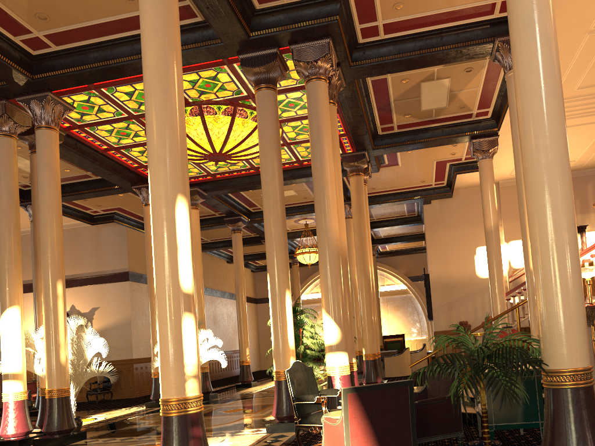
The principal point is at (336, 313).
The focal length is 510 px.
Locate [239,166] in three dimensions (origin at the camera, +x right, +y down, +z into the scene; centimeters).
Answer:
(-268, -391, 1353)

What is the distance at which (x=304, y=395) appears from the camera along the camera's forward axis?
5903mm

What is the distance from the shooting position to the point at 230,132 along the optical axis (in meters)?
10.4

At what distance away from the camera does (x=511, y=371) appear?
372cm

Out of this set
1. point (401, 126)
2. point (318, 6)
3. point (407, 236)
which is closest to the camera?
point (318, 6)

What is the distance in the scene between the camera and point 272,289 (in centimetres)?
778

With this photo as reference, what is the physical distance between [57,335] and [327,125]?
18.3ft

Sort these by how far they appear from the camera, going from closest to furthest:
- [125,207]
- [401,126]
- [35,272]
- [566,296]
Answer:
[566,296]
[35,272]
[401,126]
[125,207]

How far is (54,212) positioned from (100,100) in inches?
97.3

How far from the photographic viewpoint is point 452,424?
502 cm

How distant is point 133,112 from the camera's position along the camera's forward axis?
10057 millimetres

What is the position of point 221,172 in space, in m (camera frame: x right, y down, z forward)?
(-3.21, -3.85, 13.81)

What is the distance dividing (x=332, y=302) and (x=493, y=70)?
5.82 metres

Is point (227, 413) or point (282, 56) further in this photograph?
point (227, 413)

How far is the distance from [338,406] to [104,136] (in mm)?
8147

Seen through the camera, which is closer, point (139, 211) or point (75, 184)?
point (75, 184)

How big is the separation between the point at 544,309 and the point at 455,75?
7459 millimetres

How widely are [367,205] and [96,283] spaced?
10.2 m

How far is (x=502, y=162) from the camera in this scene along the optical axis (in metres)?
15.6

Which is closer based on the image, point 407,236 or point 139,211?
point 139,211

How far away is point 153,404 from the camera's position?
13.0m

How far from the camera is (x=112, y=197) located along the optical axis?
15.2 m

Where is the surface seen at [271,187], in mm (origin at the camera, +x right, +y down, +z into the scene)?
(-1055, -1943, 7842)
